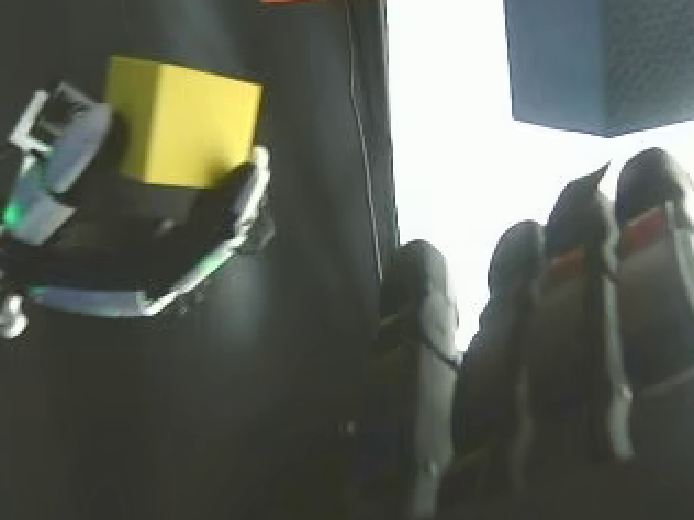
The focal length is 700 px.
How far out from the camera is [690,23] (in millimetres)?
213

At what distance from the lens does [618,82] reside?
213mm

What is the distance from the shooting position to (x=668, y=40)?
0.213 metres

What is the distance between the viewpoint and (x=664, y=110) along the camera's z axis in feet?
0.722
